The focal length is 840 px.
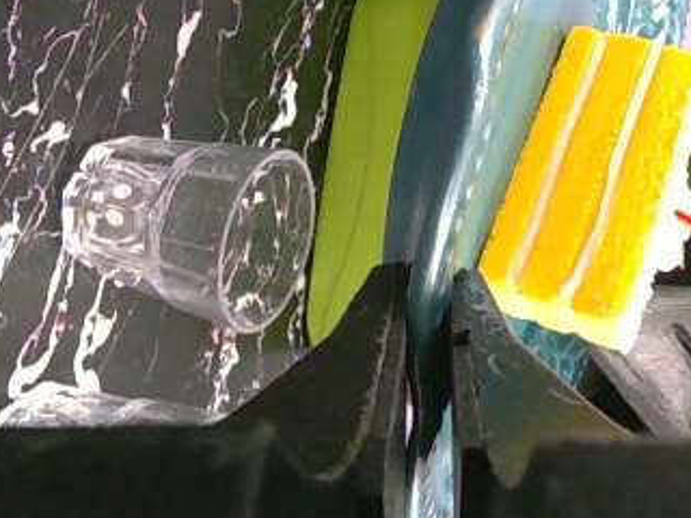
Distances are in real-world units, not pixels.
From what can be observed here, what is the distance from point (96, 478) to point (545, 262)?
15.8 cm

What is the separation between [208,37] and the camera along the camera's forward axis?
1.502 feet

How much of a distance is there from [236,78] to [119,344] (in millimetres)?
162

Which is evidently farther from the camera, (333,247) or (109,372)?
(333,247)

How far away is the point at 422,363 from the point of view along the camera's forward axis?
12.8 cm

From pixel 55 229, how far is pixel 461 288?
0.982ft

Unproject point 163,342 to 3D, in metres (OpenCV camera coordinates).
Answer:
(-0.100, 0.045, 0.492)

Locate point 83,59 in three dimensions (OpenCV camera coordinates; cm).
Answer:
(-11.5, -8.9, 37.8)

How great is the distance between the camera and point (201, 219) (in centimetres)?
36.4

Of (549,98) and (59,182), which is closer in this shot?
(549,98)

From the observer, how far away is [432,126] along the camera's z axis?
13.6 cm

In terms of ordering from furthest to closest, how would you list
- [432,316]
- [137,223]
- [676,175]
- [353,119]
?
[353,119]
[137,223]
[676,175]
[432,316]

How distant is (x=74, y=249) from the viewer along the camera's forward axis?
0.40 metres

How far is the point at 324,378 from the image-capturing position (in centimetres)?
9.4

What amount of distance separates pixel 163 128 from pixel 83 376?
5.09 inches

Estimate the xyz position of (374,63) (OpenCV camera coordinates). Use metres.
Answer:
(0.021, -0.139, 0.590)

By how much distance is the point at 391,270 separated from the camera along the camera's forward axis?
0.14m

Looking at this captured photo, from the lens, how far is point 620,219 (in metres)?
0.18

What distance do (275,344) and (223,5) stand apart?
257 millimetres

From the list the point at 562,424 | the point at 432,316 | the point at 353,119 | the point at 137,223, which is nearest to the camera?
the point at 562,424

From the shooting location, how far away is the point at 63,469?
3.5 cm

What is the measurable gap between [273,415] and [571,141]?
123 mm

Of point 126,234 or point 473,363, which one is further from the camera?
point 126,234
